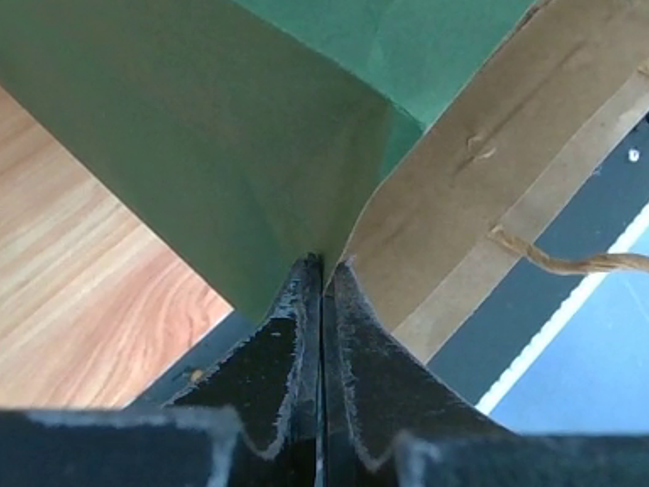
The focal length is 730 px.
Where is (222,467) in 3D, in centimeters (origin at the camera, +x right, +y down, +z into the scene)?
(-0.5, 1.0, 3.4)

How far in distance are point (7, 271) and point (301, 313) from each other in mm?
248

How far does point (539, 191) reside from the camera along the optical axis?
21.3 centimetres

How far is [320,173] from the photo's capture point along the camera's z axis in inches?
4.67

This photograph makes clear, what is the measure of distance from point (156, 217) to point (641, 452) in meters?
0.166

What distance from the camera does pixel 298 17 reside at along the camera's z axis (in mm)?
101

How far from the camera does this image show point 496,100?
0.726 feet

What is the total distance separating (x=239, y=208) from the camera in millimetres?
147

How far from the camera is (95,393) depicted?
34.3 cm

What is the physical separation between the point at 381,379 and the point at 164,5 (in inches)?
2.76

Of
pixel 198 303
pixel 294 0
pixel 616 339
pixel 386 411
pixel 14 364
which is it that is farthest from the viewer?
pixel 616 339

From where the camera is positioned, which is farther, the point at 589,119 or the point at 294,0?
the point at 589,119

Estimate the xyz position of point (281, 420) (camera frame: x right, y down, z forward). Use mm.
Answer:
(-4, 17, 74)

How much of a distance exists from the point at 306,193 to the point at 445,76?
0.037 metres

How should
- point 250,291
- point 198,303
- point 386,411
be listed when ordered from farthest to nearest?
point 198,303, point 250,291, point 386,411

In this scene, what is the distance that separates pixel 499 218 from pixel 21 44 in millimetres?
137

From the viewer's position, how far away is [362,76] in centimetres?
9.7

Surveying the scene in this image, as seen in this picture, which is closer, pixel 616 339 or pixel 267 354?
pixel 267 354

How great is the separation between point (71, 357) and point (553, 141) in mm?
234

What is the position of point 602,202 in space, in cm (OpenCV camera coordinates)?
(18.8, -2.8, 49.0)

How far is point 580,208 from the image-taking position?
0.481 m

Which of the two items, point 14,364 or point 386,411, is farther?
point 14,364

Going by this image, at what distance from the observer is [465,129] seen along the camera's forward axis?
0.218 metres
